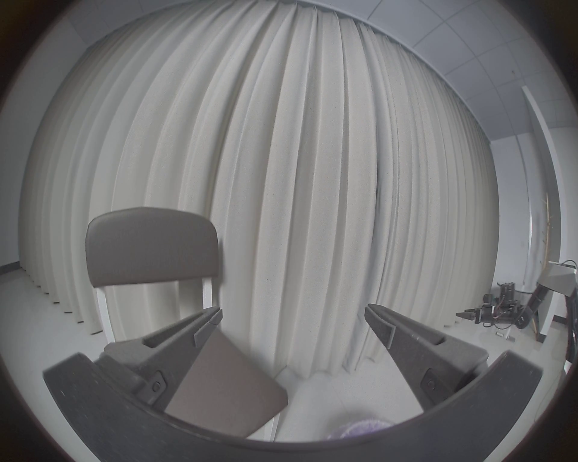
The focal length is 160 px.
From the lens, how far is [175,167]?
0.523 meters

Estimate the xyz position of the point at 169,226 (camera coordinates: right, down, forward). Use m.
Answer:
(-0.336, -0.016, 0.369)

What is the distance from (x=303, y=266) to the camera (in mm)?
700

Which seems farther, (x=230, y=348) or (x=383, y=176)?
(x=383, y=176)

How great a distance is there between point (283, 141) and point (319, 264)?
1.792ft

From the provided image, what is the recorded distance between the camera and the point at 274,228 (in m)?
0.610

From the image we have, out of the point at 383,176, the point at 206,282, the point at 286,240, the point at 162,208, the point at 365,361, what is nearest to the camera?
the point at 162,208

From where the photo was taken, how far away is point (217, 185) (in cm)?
57.2

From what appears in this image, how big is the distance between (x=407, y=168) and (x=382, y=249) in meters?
0.515

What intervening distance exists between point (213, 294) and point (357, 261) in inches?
24.51

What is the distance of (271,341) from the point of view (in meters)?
0.602

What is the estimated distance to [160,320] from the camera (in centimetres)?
53.1

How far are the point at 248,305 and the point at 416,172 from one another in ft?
3.845

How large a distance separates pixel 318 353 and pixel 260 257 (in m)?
0.586

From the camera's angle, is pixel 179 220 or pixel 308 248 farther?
pixel 308 248

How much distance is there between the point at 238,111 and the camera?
557 mm

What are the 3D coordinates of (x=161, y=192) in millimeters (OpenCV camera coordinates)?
(-517, -158, 506)

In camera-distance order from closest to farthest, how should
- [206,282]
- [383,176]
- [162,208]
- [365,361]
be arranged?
1. [162,208]
2. [206,282]
3. [383,176]
4. [365,361]

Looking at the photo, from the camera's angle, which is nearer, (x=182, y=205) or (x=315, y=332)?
(x=182, y=205)

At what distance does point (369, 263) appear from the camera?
690 mm

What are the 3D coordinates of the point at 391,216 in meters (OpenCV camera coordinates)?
(0.486, -0.073, 0.653)

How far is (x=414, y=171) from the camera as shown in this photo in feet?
2.379

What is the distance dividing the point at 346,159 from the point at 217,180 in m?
0.585
